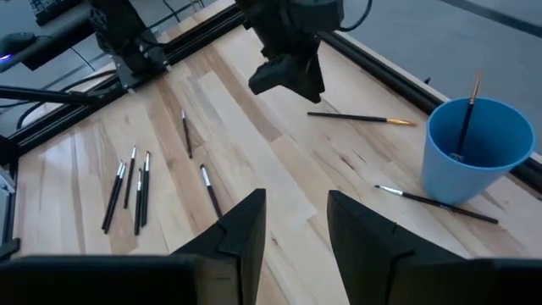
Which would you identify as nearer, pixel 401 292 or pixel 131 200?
pixel 401 292

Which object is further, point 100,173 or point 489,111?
point 100,173

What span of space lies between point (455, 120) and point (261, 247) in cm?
30.2

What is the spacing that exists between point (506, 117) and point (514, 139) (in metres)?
0.02

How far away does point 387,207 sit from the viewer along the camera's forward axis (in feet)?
1.20

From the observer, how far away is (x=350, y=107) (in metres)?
0.47

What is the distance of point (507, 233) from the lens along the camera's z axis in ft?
1.03

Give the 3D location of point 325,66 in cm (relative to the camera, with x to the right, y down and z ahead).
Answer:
(10.7, -17.1, 54.1)

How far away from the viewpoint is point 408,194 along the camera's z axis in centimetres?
36.4

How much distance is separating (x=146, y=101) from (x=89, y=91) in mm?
168

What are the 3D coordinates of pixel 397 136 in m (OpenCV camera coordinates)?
(0.193, -0.026, 0.417)

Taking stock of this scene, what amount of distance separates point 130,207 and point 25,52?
2.272 feet

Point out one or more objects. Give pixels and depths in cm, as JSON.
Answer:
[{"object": "golden ferrule", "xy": [393, 121], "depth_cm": 43.0}, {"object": "blue cup", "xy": [476, 157], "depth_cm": 32.2}]

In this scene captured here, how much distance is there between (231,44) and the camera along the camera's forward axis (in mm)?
666

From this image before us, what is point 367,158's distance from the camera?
1.346ft

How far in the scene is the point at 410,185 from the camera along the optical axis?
0.37 meters

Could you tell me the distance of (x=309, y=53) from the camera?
1.203 feet

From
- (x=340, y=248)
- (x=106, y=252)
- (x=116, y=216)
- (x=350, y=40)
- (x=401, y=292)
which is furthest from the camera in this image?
(x=350, y=40)
